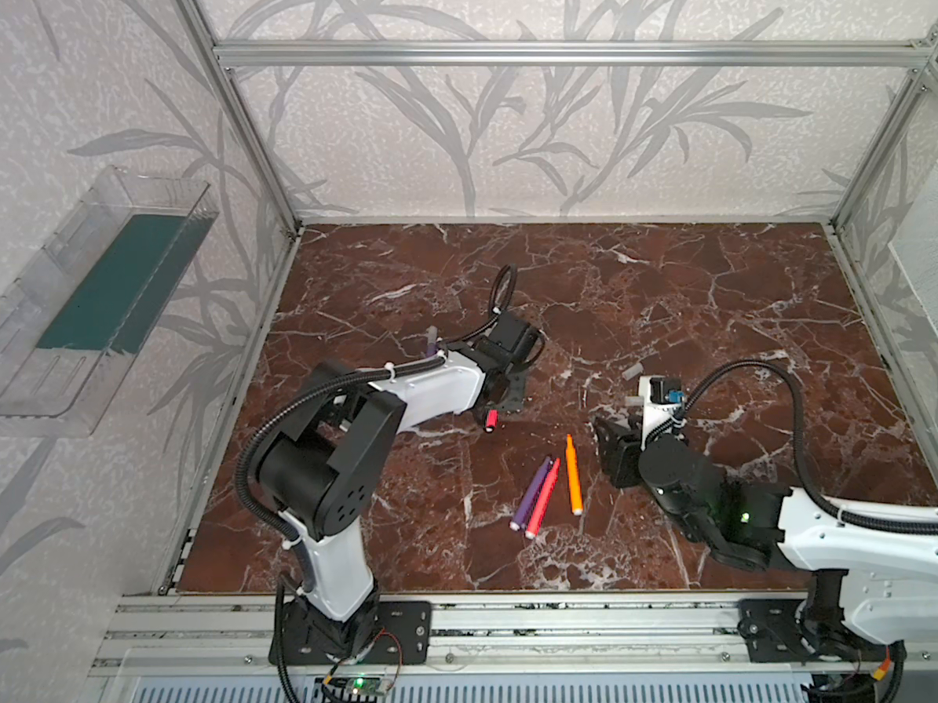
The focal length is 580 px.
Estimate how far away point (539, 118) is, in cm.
109.4
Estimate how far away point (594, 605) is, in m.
0.788
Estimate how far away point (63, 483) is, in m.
0.695
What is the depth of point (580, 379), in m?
0.999
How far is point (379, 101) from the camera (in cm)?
105.6
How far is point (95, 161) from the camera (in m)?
0.743
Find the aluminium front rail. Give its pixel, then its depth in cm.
(469, 633), 76.5 cm
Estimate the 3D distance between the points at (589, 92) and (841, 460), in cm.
74.8
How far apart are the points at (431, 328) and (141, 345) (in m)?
0.474
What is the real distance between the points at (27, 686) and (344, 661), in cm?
33.7
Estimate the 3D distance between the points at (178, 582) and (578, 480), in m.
0.578
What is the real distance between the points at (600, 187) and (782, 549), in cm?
80.5
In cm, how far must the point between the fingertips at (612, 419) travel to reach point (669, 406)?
13.3
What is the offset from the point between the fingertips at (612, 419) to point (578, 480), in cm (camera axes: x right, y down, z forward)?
-4.3, 11.0, 6.5
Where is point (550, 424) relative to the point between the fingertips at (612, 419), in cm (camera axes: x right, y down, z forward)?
-8.5, 4.2, 13.3
